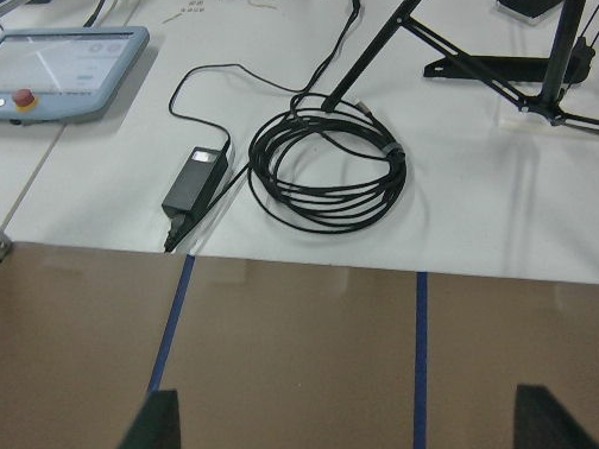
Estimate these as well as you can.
true distance the point at (550, 191) to the point at (130, 16) (cm) = 79.2
distance from camera to the point at (67, 16) (cm) = 103.9
the point at (25, 74) camera range (cm) = 89.8
the point at (273, 68)/the point at (130, 16) farther from lens = point at (130, 16)
nearer of the point at (156, 435) and the point at (550, 191) = point at (156, 435)
estimated 3D distance, the point at (273, 68) to the point at (25, 74) (cm) = 40.9
